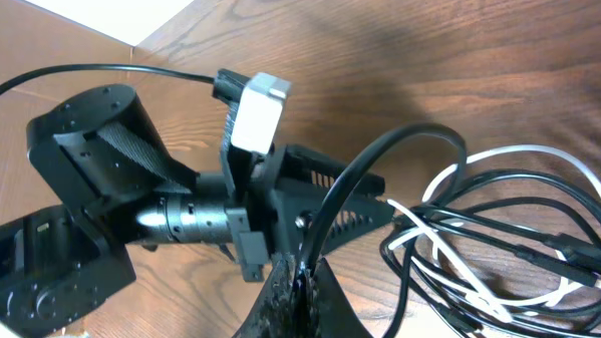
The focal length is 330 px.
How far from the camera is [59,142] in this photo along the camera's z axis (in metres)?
0.176

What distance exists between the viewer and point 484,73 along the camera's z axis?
0.902 ft

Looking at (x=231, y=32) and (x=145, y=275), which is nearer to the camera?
(x=231, y=32)

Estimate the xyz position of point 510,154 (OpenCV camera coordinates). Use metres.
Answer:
(0.161, -0.011, 0.252)

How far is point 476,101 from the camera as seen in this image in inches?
10.84

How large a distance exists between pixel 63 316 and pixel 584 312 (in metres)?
0.327

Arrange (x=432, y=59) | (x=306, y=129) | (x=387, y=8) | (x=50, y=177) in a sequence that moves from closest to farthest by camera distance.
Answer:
(x=50, y=177), (x=432, y=59), (x=387, y=8), (x=306, y=129)

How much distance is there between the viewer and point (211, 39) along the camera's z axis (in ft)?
2.035

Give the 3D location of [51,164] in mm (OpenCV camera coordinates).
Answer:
(-140, -2, 179)

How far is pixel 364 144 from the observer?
344mm

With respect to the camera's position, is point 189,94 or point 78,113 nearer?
point 78,113

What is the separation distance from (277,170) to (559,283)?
204 mm

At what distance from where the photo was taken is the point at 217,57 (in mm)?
592

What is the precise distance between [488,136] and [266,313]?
26.2 cm

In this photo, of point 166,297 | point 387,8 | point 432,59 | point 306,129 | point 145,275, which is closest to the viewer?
point 432,59

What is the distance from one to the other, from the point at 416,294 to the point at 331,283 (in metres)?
0.238

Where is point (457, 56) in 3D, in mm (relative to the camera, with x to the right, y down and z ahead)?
(140, -101, 293)

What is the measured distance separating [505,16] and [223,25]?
1.553ft

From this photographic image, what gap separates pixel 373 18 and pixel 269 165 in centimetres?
23.9

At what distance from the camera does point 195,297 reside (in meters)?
0.510

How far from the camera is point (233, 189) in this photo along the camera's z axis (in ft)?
0.655

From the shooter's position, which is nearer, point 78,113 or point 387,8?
point 78,113

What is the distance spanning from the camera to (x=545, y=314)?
0.715 feet
